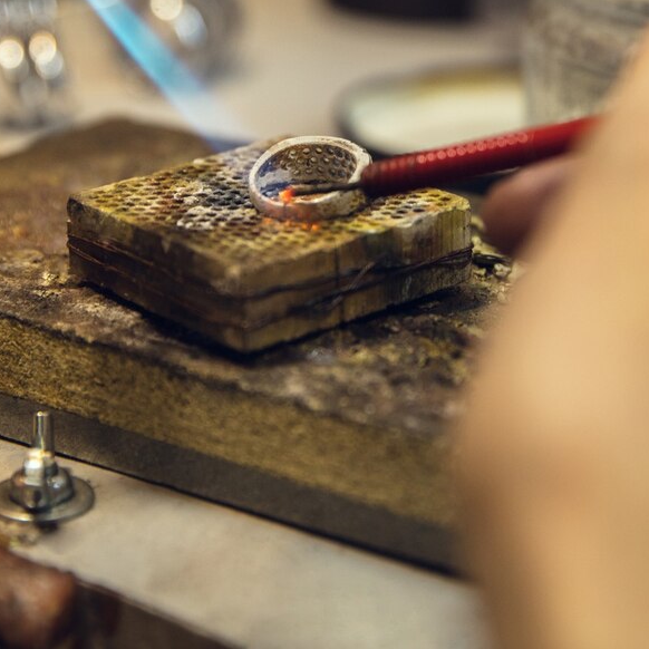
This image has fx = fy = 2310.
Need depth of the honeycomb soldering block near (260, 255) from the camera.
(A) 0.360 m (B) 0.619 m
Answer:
A
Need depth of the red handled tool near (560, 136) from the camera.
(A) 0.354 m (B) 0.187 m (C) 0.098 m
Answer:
A
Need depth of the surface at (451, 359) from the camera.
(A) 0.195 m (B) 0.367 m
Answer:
B
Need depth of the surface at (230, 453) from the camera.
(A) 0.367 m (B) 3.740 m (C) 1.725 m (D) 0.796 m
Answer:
A
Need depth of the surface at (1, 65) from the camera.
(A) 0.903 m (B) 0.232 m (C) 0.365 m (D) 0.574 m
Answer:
D
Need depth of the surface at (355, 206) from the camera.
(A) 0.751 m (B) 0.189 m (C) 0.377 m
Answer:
C
